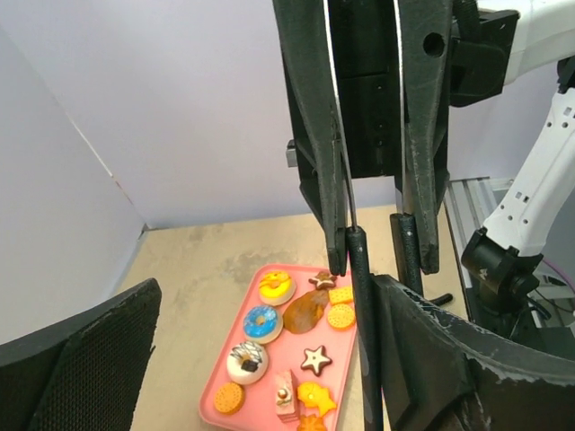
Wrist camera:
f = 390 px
true distance point (247, 380) to point (55, 363) (centimeters) = 56.2
farther of point (42, 231) and point (449, 349) = point (42, 231)
point (148, 126) or point (347, 57) farther away = point (148, 126)
closest between point (247, 380) and point (55, 363) = point (55, 363)
camera range to point (371, 118) (centimeters) = 17.8
